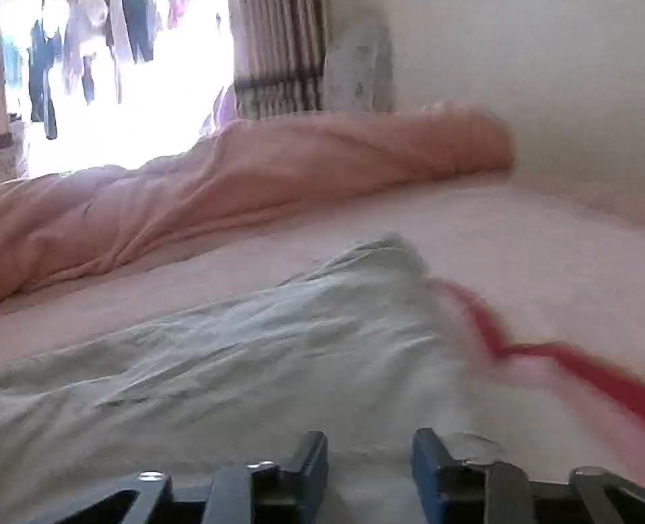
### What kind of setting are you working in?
You are over a bed in a bright room, with clothes hanging in the background.

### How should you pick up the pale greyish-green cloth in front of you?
Pinch a raised fold gently between your fingers and lift slowly so it doesn't snag or drag the bedding beneath.

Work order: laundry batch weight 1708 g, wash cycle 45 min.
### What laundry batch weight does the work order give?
1708 g

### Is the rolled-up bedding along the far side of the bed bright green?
No, it's pinkish-orange.

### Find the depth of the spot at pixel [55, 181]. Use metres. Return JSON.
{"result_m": 0.78}

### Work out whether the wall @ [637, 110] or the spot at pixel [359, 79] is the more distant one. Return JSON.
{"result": "spot at pixel [359, 79]"}

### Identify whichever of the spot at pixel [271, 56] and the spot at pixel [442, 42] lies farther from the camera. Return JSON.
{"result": "spot at pixel [271, 56]"}

